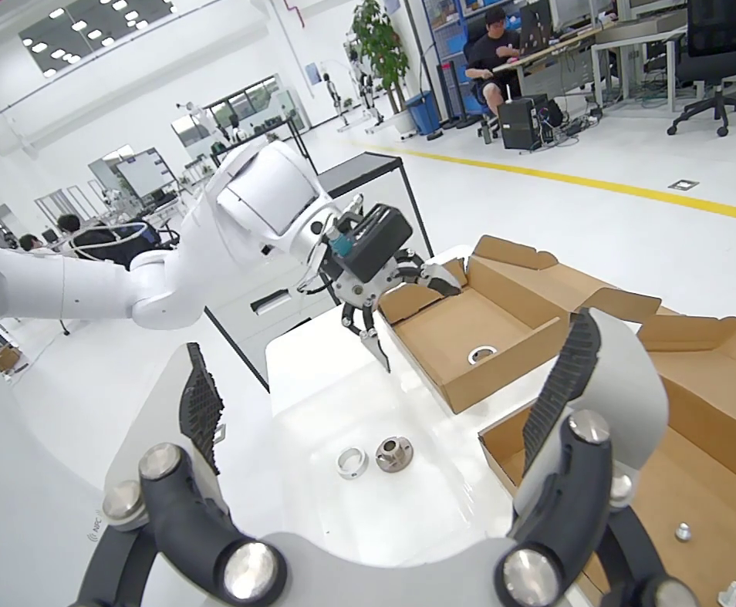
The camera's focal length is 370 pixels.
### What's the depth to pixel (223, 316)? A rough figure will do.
Approximately 46 in.

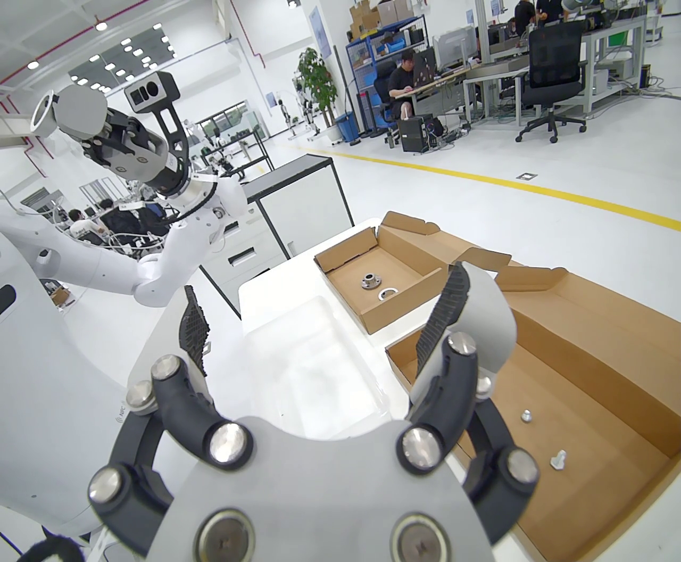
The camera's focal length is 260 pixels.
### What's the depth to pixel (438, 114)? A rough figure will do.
Approximately 149 in.

